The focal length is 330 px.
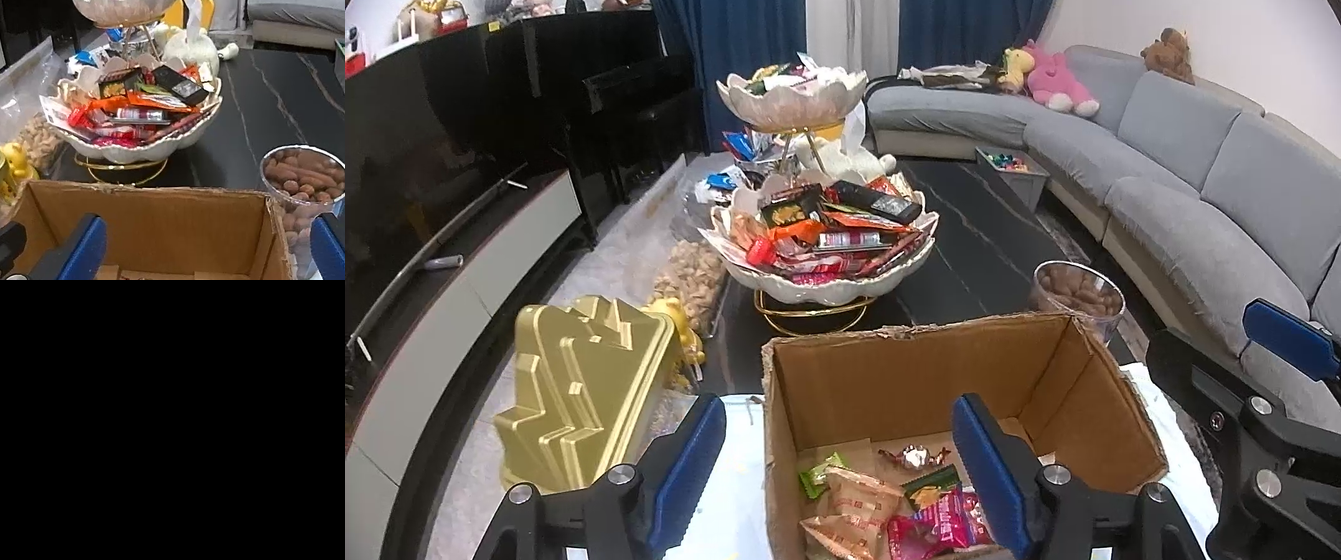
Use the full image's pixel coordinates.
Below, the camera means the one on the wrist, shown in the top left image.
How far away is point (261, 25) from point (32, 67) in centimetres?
144.1

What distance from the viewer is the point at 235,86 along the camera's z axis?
74.7 cm

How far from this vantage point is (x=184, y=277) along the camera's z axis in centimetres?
35.8

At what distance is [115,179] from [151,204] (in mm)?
240

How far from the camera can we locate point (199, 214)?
28.9cm

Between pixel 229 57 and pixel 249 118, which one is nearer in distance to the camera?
pixel 249 118

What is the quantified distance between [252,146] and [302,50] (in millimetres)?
1393

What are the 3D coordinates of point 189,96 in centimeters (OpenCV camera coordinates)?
(2.4, -6.4, 47.4)

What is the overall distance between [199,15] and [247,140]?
0.972 feet

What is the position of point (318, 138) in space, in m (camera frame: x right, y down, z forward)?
(0.275, -0.002, 0.577)

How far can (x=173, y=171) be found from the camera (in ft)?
1.731

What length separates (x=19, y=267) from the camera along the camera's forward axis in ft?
0.864

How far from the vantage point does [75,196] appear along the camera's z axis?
0.295 meters

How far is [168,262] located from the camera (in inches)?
13.63

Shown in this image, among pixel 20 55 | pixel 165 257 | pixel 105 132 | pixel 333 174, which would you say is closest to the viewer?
pixel 333 174

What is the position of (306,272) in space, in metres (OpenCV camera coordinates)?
(0.149, 0.155, 0.331)

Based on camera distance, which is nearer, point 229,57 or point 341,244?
point 341,244

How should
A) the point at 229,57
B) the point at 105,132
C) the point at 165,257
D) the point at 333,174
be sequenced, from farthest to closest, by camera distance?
the point at 229,57, the point at 105,132, the point at 165,257, the point at 333,174

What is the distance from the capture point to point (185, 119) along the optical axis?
449mm

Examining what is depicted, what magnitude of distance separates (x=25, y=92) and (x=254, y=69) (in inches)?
22.29

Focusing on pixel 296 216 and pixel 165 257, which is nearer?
pixel 296 216

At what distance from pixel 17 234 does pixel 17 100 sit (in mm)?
420

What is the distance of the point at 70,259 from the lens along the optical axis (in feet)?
0.297
